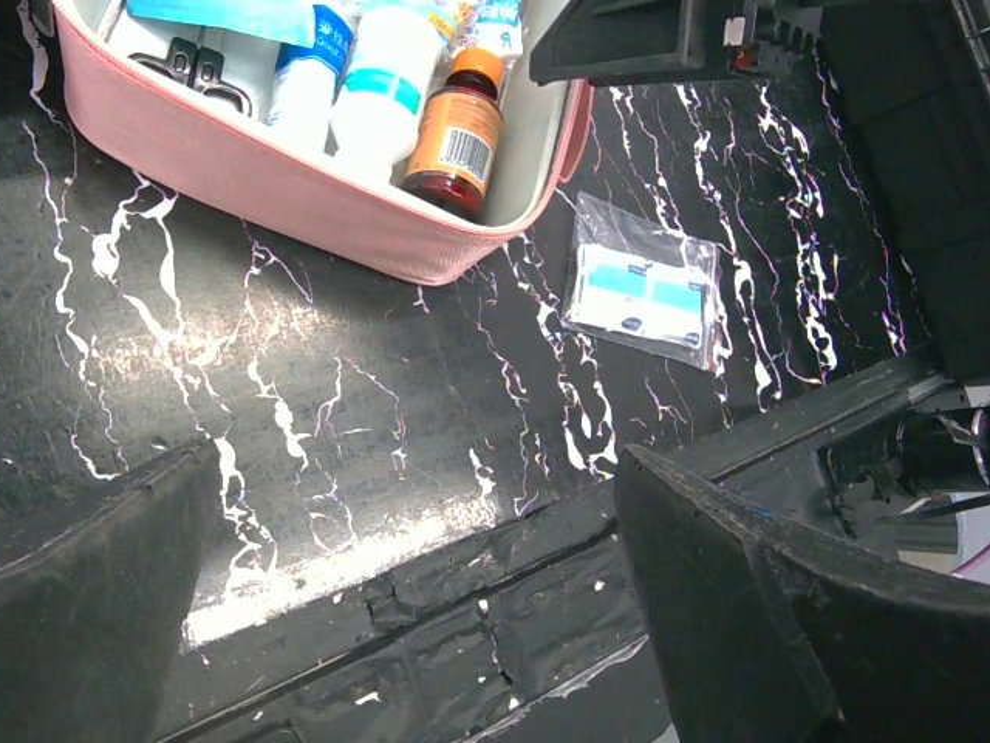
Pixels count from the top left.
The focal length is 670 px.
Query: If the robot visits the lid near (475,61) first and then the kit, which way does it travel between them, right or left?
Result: Left.
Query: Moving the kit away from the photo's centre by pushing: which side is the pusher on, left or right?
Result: Right.
